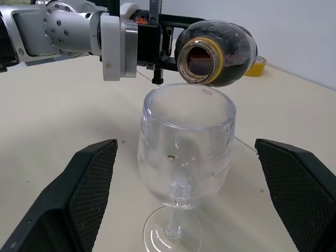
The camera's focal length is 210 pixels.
the depth at pixel 135,234? Measure in cm. about 24.1 cm
Camera-to-pixel 77,16 range? Measure in cm. about 21.5 cm
Is pixel 118,35 in front of pixel 246,243, as seen from the camera? yes
How much greater is the camera distance to pixel 8,31 than to pixel 323,184? Measure in cm. about 16.5 cm
Work out how far pixel 72,44 is from the camera's viewpoint. Measure in cm. about 22.6 cm
